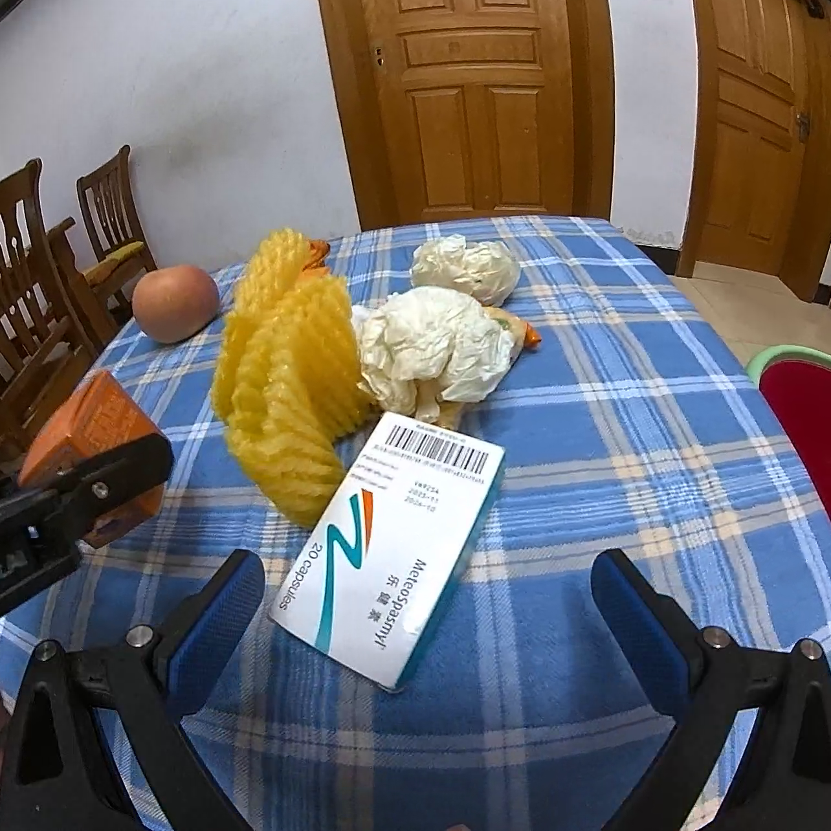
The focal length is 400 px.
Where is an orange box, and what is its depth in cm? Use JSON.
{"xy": [99, 417], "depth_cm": 10.7}
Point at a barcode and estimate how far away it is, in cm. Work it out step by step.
Position in the image: (422, 443)
Endpoints: (390, 433), (485, 464)
Apparent size = √((485 − 390)² + (464 − 433)²) = 100 px
Physical size ≈ 3.7 cm
Depth = focal length × physical size / apparent size = 400 × 3.7 / 100 = 14.8 cm
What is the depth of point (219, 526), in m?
0.16
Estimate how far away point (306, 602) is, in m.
0.12
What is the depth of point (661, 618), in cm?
7.1
